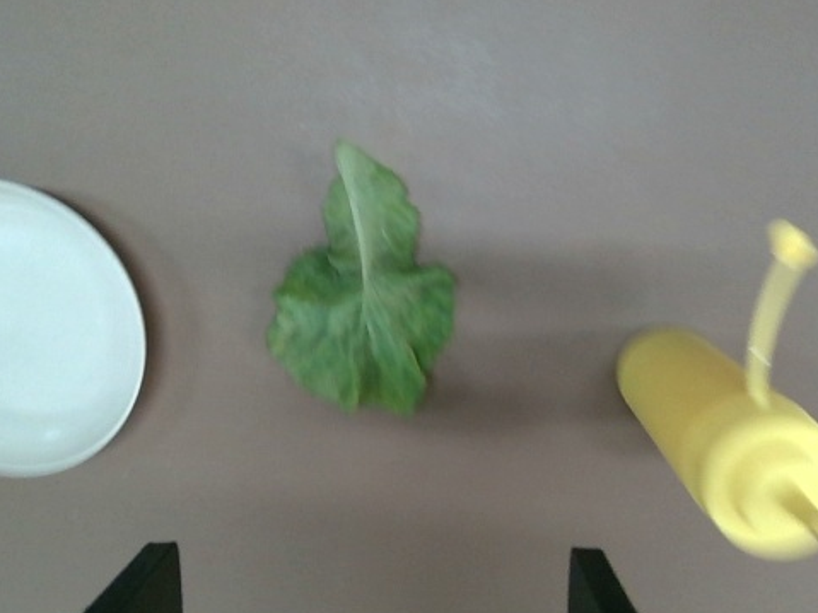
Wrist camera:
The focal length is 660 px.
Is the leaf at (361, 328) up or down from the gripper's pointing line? Up.
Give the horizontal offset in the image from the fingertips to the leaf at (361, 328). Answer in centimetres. Left 2.7 centimetres.
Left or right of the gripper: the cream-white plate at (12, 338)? Left.
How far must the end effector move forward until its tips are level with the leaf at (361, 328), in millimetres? Approximately 266 millimetres.
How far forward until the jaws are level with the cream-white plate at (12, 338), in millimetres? Approximately 292 millimetres.
